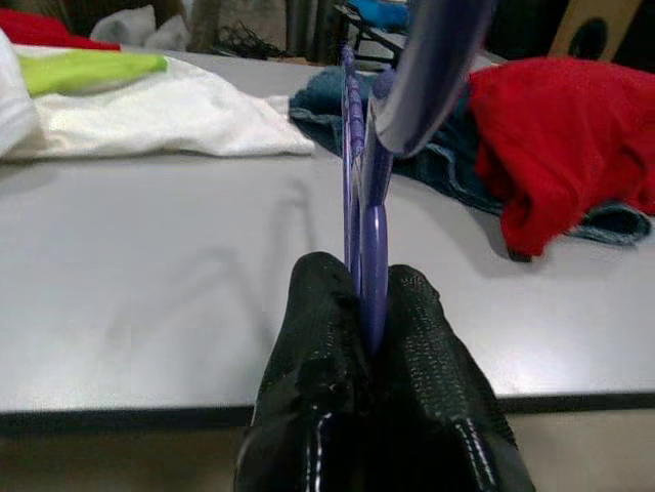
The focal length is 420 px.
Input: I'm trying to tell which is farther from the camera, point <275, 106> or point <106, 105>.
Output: point <275, 106>
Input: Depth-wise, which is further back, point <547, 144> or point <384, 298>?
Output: point <547, 144>
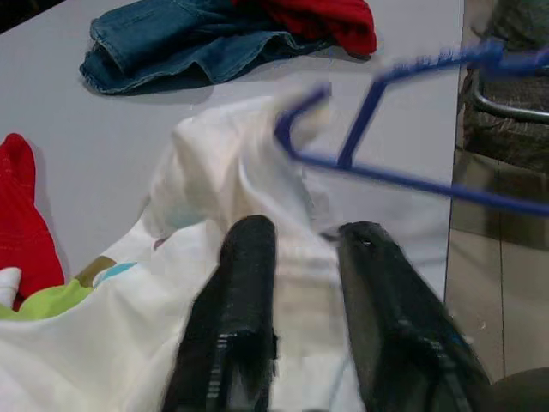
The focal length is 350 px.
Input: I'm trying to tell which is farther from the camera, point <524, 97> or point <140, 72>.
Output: point <524, 97>
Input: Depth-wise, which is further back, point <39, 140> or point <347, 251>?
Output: point <39, 140>
